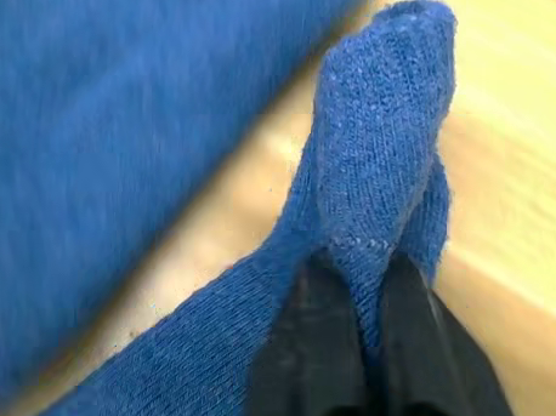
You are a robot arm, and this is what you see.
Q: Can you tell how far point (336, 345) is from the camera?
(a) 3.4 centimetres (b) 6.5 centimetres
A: (b)
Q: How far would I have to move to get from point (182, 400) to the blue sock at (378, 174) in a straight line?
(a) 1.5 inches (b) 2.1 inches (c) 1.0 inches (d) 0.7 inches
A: (b)
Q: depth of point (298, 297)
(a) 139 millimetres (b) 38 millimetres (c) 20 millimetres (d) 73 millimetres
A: (d)
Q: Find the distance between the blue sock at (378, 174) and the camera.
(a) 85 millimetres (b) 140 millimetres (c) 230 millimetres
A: (a)
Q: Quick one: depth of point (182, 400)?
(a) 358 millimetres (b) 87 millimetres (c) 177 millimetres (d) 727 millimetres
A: (b)
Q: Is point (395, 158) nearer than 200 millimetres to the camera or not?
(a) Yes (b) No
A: (a)
